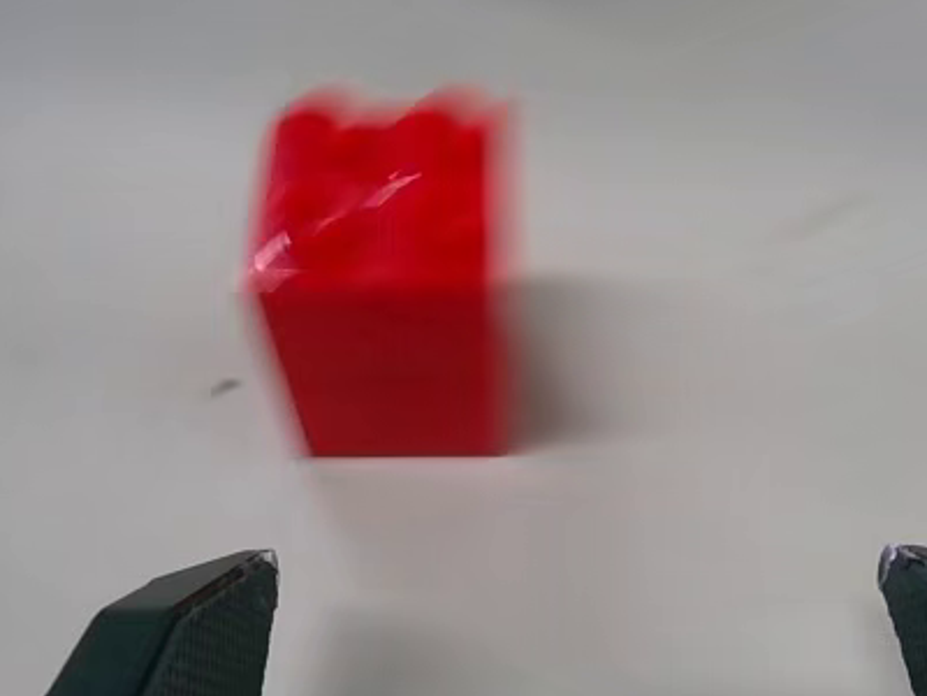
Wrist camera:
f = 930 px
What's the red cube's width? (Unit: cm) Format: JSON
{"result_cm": 2.7}

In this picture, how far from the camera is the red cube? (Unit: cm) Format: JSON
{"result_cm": 9.8}

